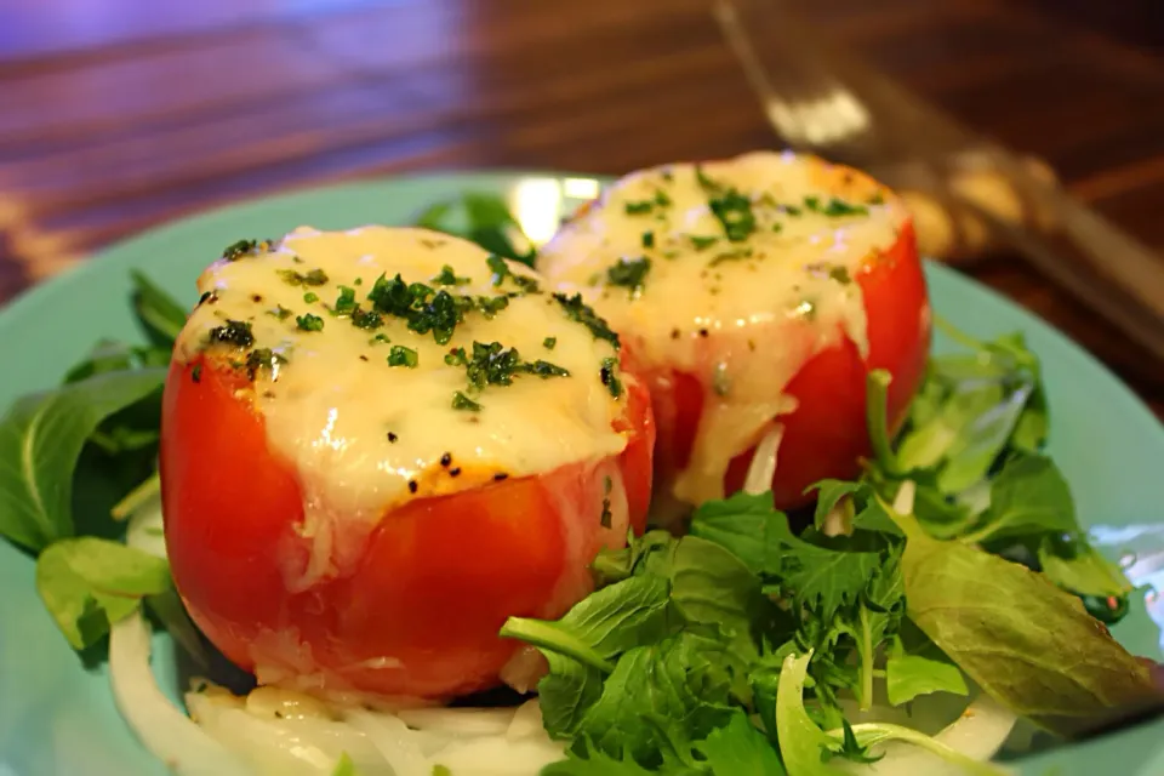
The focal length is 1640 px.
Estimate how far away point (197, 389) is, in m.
0.232
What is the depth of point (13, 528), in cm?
25.5
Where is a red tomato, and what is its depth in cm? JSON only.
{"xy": [401, 564], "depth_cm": 22.6}
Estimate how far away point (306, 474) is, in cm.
22.2
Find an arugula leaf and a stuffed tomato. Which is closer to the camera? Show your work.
Arugula leaf: pixel (1017, 637), depth ≈ 24.6 cm
Stuffed tomato: pixel (389, 460), depth ≈ 22.0 cm
Compare the depths: 22.0 < 24.6
Closer: stuffed tomato
